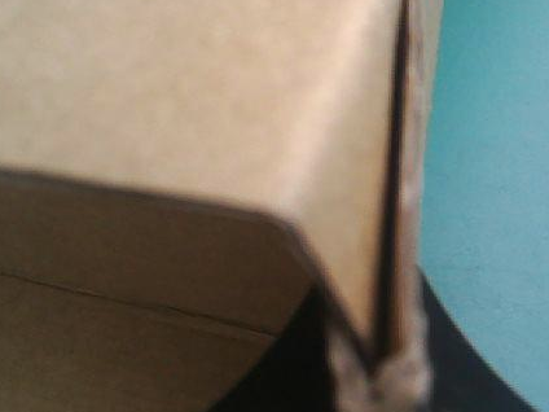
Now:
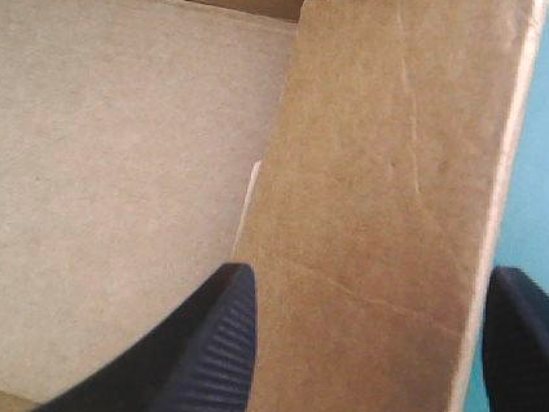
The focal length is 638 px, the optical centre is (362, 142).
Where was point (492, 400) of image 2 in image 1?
on the gripper
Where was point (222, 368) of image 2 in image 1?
on the gripper
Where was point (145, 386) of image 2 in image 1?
on the gripper
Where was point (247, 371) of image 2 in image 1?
on the gripper
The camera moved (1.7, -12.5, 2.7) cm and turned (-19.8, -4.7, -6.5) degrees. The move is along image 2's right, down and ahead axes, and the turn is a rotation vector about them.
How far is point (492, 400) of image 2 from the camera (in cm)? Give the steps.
Match in image 1: it moves with the camera, so can't triangulate
Depth ~ 11.3 cm
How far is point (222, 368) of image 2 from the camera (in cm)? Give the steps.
Match in image 1: it moves with the camera, so can't triangulate
Depth ~ 9.8 cm
